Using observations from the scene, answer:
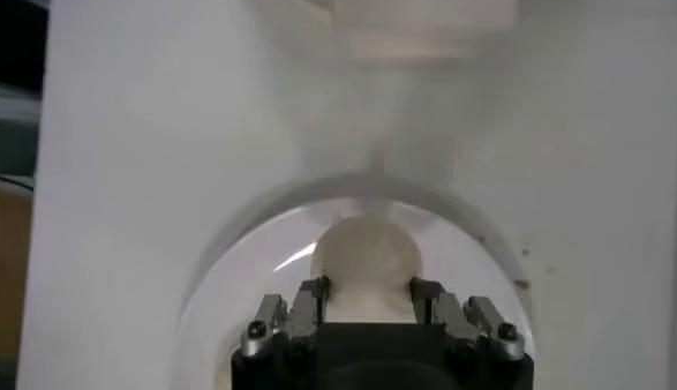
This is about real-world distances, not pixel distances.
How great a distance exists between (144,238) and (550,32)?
43.6 centimetres

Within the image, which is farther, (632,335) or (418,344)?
(632,335)

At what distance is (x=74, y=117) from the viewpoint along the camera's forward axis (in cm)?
35.0

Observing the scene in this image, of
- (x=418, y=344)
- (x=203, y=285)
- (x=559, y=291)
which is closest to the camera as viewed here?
(x=418, y=344)

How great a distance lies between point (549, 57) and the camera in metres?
0.365

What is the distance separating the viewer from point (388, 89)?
1.180 feet

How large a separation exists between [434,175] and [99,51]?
33.1 centimetres

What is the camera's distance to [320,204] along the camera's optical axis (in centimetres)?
32.9

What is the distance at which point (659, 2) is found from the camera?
0.369m

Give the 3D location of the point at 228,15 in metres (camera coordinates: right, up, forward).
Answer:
(-0.102, 0.168, 0.356)

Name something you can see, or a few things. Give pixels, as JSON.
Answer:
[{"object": "off-white bun", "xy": [368, 255]}]

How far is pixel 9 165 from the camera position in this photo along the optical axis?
32.89 inches

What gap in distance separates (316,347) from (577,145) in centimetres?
34.5

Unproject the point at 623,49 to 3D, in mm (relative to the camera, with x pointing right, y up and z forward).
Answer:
(286, 146, 367)

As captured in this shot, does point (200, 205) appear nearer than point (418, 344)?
No

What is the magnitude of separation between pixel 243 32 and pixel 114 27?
0.118 meters

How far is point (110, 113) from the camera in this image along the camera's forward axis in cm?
35.1

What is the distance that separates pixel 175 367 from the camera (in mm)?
326
